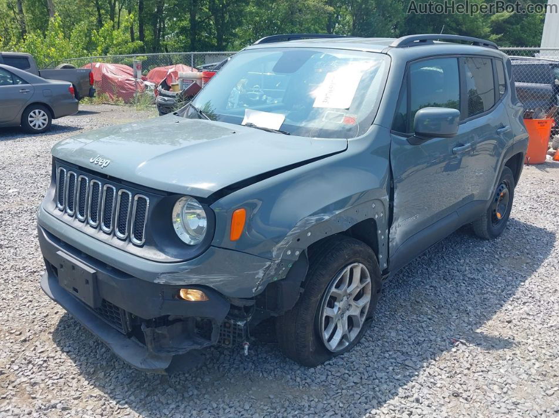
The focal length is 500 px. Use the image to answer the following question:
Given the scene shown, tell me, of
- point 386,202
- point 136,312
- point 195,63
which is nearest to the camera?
point 136,312

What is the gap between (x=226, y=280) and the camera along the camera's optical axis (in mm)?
2506

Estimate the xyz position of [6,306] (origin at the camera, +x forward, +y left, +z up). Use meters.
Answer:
(3.77, 2.05, -0.73)

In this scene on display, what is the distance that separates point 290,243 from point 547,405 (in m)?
1.76

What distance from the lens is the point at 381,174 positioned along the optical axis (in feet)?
10.5

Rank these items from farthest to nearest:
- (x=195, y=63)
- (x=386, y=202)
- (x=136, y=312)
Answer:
(x=195, y=63), (x=386, y=202), (x=136, y=312)

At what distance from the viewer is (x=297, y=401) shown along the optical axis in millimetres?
2839

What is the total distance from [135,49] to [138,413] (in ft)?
106

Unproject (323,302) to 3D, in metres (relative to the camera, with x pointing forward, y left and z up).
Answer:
(2.97, -0.26, -0.55)

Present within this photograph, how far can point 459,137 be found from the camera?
4.03m

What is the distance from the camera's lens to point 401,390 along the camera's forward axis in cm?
295

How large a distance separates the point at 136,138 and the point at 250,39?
3564cm

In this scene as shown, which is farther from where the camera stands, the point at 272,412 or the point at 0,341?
the point at 0,341

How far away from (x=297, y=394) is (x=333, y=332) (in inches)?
18.0

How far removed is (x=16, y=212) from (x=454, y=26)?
4590 cm

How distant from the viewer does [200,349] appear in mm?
2689

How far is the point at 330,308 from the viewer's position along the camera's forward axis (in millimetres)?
3085

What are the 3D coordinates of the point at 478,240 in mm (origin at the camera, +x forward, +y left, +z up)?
(5318, -2115, -333)

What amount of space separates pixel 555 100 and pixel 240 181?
33.5 feet

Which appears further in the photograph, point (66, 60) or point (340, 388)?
point (66, 60)

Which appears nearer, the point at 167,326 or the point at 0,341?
the point at 167,326

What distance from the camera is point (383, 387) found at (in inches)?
117

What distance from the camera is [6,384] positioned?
2.93 metres
